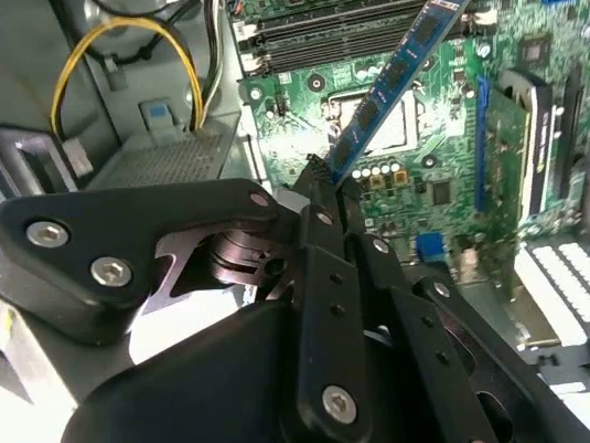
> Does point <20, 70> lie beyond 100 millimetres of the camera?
yes
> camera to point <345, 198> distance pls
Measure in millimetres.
around 147 millimetres
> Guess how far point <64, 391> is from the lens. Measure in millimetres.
around 63 millimetres
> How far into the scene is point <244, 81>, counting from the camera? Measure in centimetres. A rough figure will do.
around 31 centimetres
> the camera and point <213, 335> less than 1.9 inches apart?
no
